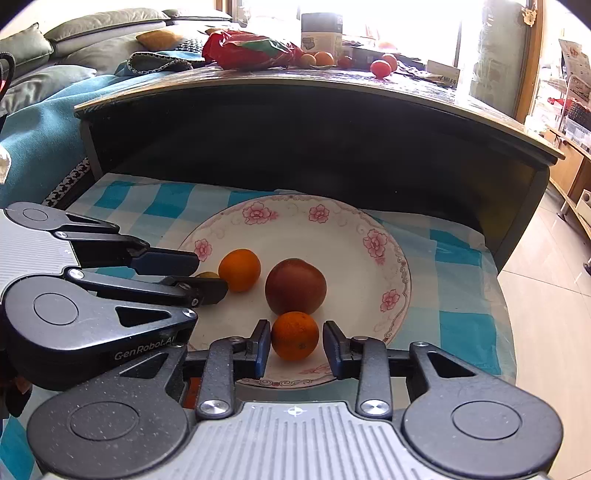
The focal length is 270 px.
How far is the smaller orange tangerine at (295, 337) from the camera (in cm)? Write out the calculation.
Real size ≈ 3.0 cm
Opposite edges: (295, 311), (295, 361)
Size in the image = 361 - 311 = 50 px
Distance from the camera = focal length * real size / size in the image = 270 * 3.0 / 50 = 16.2 cm
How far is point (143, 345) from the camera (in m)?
0.083
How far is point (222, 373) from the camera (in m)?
0.073
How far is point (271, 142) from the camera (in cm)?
25.6
